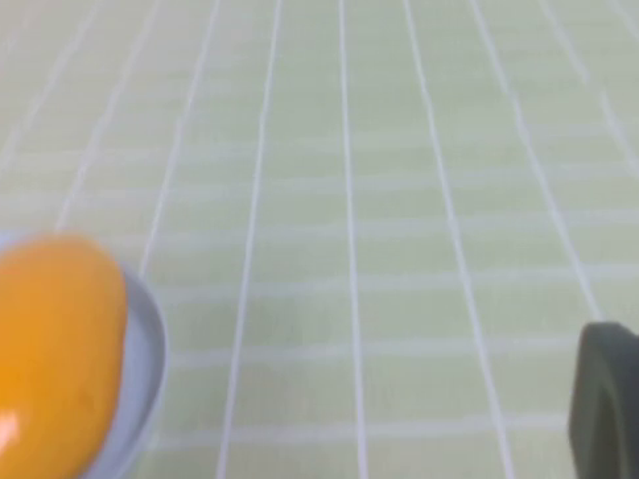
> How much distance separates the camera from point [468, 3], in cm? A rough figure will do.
65 centimeters
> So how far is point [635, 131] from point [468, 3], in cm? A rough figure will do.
22 centimeters
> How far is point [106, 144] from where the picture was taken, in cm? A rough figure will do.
51 centimeters
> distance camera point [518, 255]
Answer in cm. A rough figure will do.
40 centimeters
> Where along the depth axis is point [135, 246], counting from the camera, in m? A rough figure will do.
0.43 meters
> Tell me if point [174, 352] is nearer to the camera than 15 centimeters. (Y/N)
N
